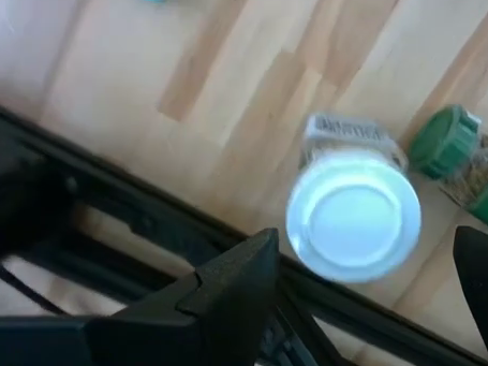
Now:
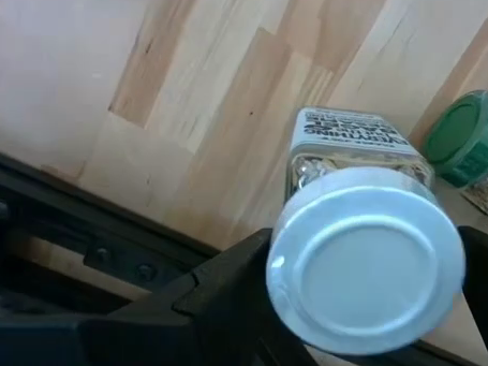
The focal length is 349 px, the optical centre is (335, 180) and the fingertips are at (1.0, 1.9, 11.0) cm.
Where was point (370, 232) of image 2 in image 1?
[357, 191]
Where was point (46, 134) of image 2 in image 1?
[105, 127]
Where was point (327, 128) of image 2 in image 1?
[332, 127]
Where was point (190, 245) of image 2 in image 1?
[216, 225]
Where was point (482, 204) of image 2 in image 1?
[456, 196]
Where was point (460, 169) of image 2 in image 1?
[435, 164]
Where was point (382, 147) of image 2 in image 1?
[371, 140]
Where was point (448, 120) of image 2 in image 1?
[430, 127]
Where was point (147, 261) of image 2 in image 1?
[183, 233]
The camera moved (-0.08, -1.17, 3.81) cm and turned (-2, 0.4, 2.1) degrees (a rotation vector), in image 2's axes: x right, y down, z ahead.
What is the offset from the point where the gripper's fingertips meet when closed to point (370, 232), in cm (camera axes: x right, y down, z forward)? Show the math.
Match in image 1: (357, 191)
Lens distortion: small
Corrected for the turn = (357, 191) rotated by (2, -0.4, -2.1) degrees = (355, 178)
Shift in y = 178 - 232 = -54 px
Pixels from centre = 178 - 180 = -2 px
Depth = (focal length * move down - pixels from centre * move ahead) / shift = (349 * (-1.17) - (-2) * 3.81) / (-54) = (-408.33 - (-7.62)) / (-54) = -400.71 / (-54) = 7.4 cm
Right of the camera = (x - centre x) * depth / focal length = (370 - 335) * 7.4 / 349 = 0.7 cm
Down from the camera = (y - centre y) * depth / focal length = (232 - 180) * 7.4 / 349 = 1.1 cm
From the fingertips = (right, down, depth) - fingertips = (0.7, 1.1, 7.4) - (1.0, 1.9, 11.0) = (-0.3, -0.8, -3.6) cm
Would the fingertips close on that exact spot? no
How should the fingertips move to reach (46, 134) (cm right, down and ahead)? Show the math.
Match in image 1: (105, 127)
Lens distortion: small
Corrected for the turn = (105, 127) rotated by (2, -0.4, -2.1) degrees = (98, 123)
Shift in x = 98 - 46 = 52 px
Pixels from centre = 98 - 335 = -237 px
Depth = (focal length * move right - pixels from centre * move ahead) / shift = (349 * (-0.08) - (-237) * 3.81) / 52 = (-27.92 - (-902.97)) / 52 = 875.05 / 52 = 16.8 cm
Right of the camera: about -14.1 cm
Down from the camera: about -2.2 cm
From the fingertips = (right, down, depth) - fingertips = (-14.1, -2.2, 16.8) - (1.0, 1.9, 11.0) = (-15.1, -4.1, 5.8) cm
Would the fingertips close on that exact spot? no
